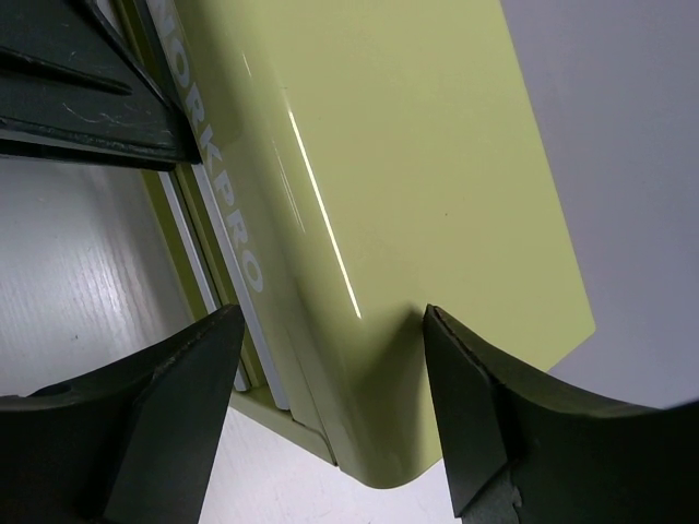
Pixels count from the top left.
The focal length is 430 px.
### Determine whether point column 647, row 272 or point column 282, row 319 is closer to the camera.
Point column 282, row 319

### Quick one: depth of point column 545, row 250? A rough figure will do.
0.19 m

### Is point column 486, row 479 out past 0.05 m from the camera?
Yes

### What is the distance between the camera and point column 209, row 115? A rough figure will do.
0.16 m

